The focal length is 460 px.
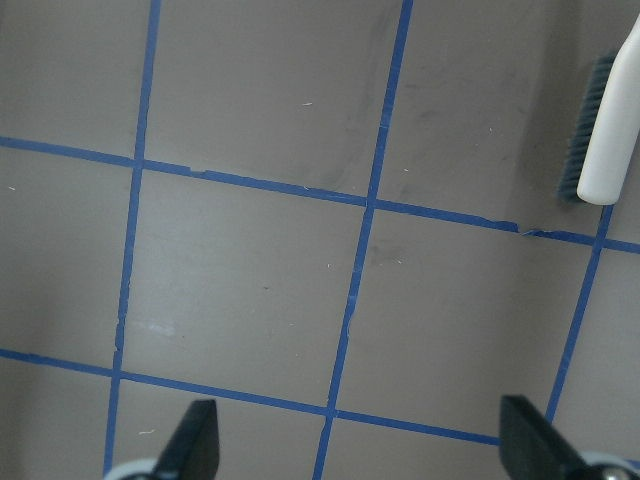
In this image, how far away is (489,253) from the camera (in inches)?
18.88

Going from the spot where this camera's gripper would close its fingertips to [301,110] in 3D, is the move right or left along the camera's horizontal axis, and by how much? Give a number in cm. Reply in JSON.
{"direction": "left", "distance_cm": 3.2}

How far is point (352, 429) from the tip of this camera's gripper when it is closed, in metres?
0.39

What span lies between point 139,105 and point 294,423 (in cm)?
38.1

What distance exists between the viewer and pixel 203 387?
52.1 centimetres

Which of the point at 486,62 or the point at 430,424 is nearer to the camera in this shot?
the point at 486,62

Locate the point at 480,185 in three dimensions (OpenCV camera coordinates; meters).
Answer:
(0.160, -0.057, 0.468)

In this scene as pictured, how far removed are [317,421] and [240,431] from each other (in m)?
0.09

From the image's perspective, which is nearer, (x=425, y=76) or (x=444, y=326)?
(x=425, y=76)

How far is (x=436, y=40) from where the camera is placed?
1.466ft

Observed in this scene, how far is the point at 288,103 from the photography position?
0.46 metres

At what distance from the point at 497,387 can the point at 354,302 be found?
18.3cm

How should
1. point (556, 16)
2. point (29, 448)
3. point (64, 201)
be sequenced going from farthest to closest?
1. point (29, 448)
2. point (64, 201)
3. point (556, 16)

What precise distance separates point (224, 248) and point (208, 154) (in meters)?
0.10

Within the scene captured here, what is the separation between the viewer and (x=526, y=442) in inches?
5.00

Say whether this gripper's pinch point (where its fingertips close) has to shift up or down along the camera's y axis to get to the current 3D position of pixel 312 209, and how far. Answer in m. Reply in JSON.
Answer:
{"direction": "up", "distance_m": 0.091}

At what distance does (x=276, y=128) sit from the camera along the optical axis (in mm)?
468

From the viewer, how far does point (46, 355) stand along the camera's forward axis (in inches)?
20.63

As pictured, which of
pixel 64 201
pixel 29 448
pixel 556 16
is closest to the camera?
pixel 556 16

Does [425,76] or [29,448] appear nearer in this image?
[425,76]

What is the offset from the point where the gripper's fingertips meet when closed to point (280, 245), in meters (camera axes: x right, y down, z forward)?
(-0.055, -0.054, 0.328)

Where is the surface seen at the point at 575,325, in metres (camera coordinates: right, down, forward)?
(0.268, 0.088, 0.489)

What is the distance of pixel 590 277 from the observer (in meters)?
0.48

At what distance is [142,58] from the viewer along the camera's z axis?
46.2cm

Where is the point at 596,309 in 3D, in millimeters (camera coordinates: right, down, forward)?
(288, 71, 485)

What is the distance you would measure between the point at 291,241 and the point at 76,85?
0.27 metres

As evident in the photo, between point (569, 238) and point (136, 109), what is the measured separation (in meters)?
0.46
